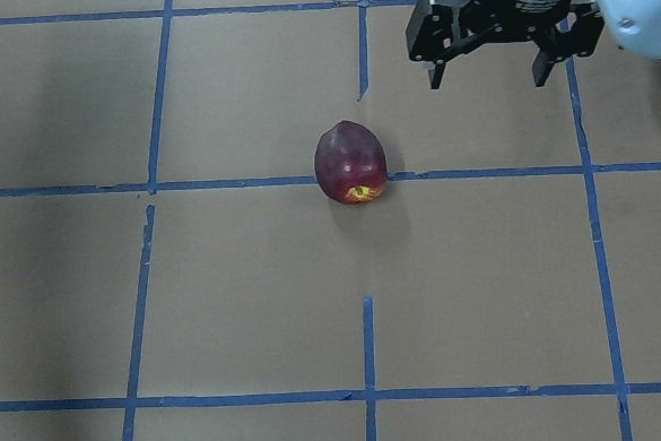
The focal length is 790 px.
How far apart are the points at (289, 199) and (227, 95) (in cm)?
16.2
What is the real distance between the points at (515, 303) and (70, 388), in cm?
46.4
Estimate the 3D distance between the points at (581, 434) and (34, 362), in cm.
55.5
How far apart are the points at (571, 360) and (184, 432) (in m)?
0.391
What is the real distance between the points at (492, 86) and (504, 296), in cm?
25.2
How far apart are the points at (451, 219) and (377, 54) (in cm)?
22.8
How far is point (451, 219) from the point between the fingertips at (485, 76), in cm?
21.9
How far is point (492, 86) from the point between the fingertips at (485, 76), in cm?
24.2
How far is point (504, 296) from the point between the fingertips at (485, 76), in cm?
25.5
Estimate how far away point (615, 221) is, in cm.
84.5
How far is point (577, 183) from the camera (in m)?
0.868
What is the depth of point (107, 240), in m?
0.872
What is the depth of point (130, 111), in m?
0.938
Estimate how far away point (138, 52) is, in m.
0.975
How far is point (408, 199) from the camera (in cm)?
87.0
